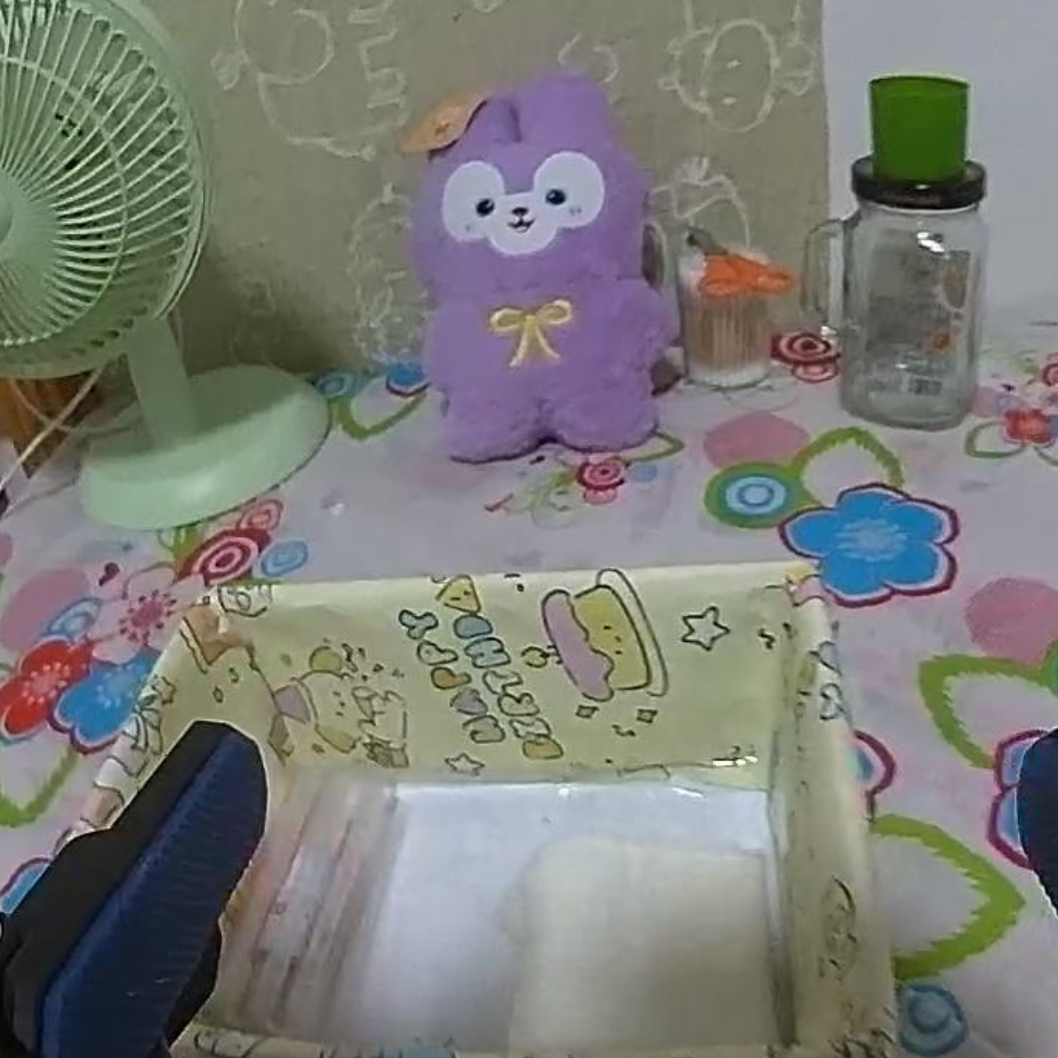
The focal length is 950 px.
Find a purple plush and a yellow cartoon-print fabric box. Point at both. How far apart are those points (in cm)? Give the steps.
Purple plush: pixel (549, 327), depth ~ 49.5 cm
Yellow cartoon-print fabric box: pixel (650, 675), depth ~ 28.5 cm
Difference in the image plane ~ 14.6 cm
Depth difference = 49.5 - 28.5 = 21.0 cm
Distance = sqrt(difference in the image plane**2 + depth difference**2) = sqrt(14.6**2 + 21.0**2) = 25.6 cm
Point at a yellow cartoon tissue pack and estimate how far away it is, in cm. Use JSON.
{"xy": [556, 910], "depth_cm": 24.8}
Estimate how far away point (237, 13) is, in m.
0.52
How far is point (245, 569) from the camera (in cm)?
46.0
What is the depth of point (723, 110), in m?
0.56
